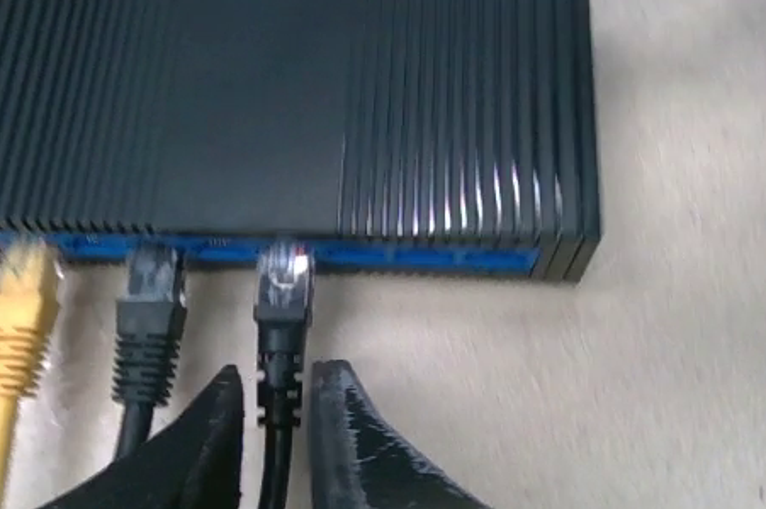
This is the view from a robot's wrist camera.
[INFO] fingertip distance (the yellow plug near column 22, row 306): 5.7 cm
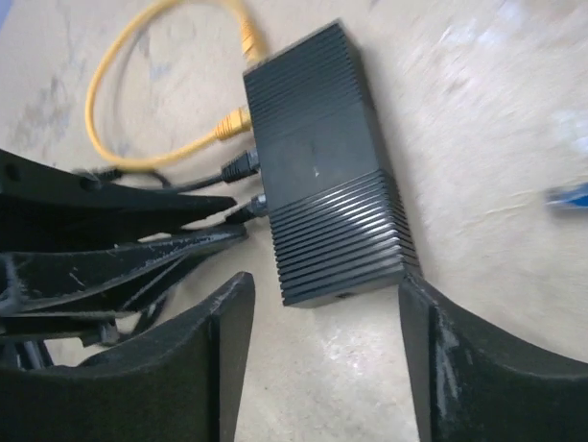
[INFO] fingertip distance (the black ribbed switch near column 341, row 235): 5.9 cm
